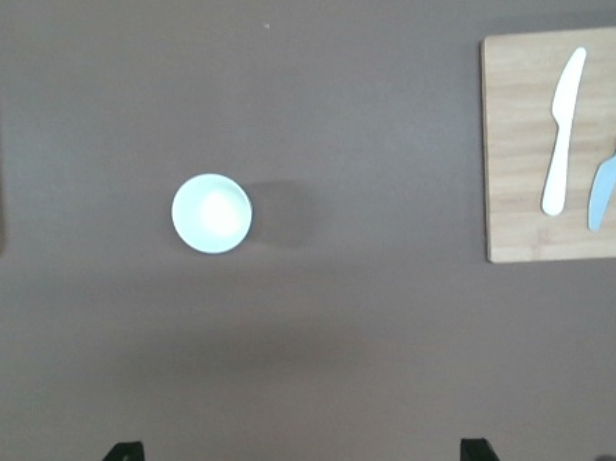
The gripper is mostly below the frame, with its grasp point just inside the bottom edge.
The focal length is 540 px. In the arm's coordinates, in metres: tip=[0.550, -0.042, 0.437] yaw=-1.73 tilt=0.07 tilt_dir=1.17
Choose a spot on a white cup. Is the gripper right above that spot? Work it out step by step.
White cup: at (210, 206)
Where the gripper would land: (349, 267)
Gap right in the picture ≈ -0.140 m
Gap up in the picture ≈ 0.071 m
Picture right, in the arm's axes = (cos(yaw), sin(yaw)) = (cos(-1.73), sin(-1.73)) = (-0.159, -0.987)
Picture up, in the arm's axes = (-sin(yaw), cos(yaw)) = (0.987, -0.159)
Move = gap right × picture right + gap up × picture up = -0.140 × (-0.159, -0.987) + 0.071 × (0.987, -0.159) = (0.092, 0.127) m
New position = tip + move = (0.550, -0.042) + (0.092, 0.127) = (0.642, 0.085) m
Length of the move = √(0.092² + 0.127²) = 0.157 m
Lined up (within 0.02 m)? 0.157 ≥ 0.02, so no
